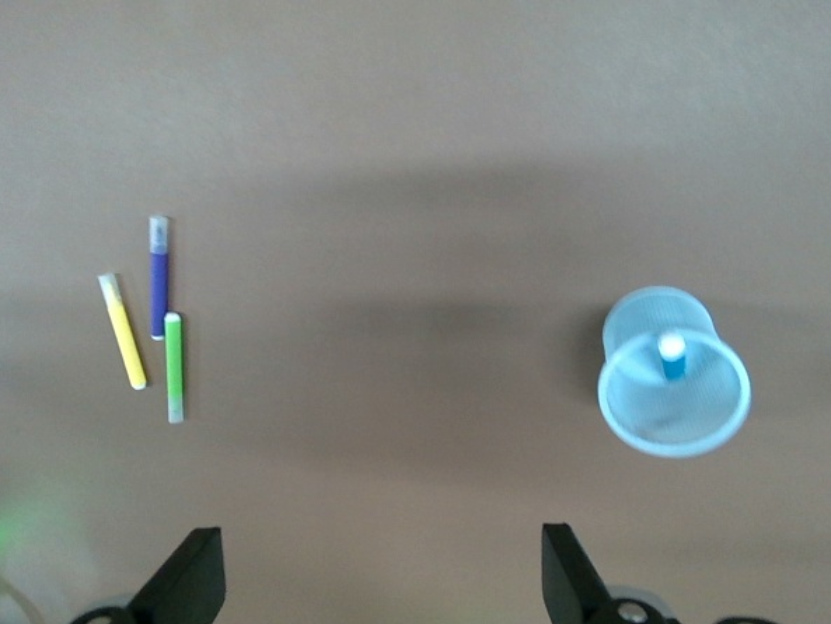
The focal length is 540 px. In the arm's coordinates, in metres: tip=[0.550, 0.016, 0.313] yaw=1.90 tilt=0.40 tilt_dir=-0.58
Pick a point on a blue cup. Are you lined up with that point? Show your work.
Blue cup: pixel (674, 386)
Going straight down, the gripper lands at: (523, 280)
Error right in the image ≈ 0.124 m
Error up in the image ≈ -0.073 m
Image right, in the arm's axes = (cos(yaw), sin(yaw)) = (cos(1.90), sin(1.90)) = (-0.323, 0.946)
Image up, in the arm's axes = (-sin(yaw), cos(yaw)) = (-0.946, -0.323)
Move = error right × image right + error up × image up = 0.124 × (-0.323, 0.946) + (-0.073) × (-0.946, -0.323) = (0.029, 0.141) m
New position = tip + move = (0.550, 0.016) + (0.029, 0.141) = (0.579, 0.157) m
Length of the move = √(0.029² + 0.141²) = 0.144 m
Lined up (within 0.02 m)? 0.144 ≥ 0.02, so no
